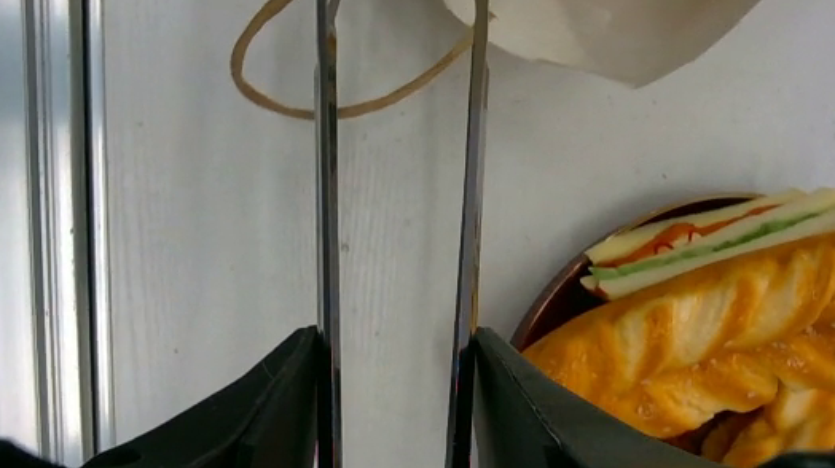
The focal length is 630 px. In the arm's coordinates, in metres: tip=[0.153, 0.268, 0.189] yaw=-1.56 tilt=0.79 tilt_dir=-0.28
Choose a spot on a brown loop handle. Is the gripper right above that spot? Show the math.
Brown loop handle: pixel (278, 3)
Spot straight below the gripper: (298, 240)
Gap right in the picture: about -0.008 m
Gap up in the picture: about 0.116 m
Picture right, in the arm's axes = (cos(yaw), sin(yaw)) = (cos(-1.56), sin(-1.56)) = (0.011, -1.000)
Picture up, in the arm's axes = (-sin(yaw), cos(yaw)) = (1.000, 0.011)
Move = gap right * picture right + gap up * picture up = -0.008 * (0.011, -1.000) + 0.116 * (1.000, 0.011) = (0.116, 0.009) m
Target = tip + move = (0.153, 0.268) + (0.116, 0.009) = (0.269, 0.277) m
Length of the move = sqrt(0.116^2 + 0.009^2) = 0.116 m
Lined up (within 0.02 m)? 0.116 >= 0.02, so no
